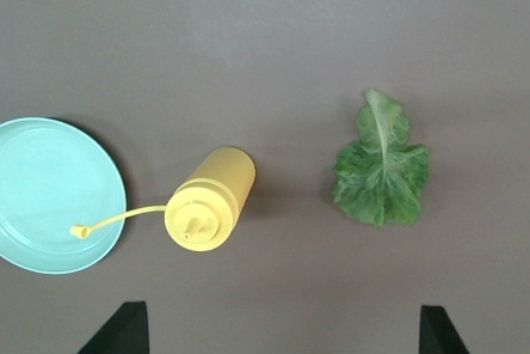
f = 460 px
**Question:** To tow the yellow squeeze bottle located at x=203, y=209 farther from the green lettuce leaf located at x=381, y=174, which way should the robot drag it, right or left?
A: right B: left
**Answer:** B

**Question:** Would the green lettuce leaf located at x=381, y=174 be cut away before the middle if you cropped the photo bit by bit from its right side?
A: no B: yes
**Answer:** B

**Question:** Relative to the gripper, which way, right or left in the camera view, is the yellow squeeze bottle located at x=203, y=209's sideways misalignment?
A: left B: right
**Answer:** A

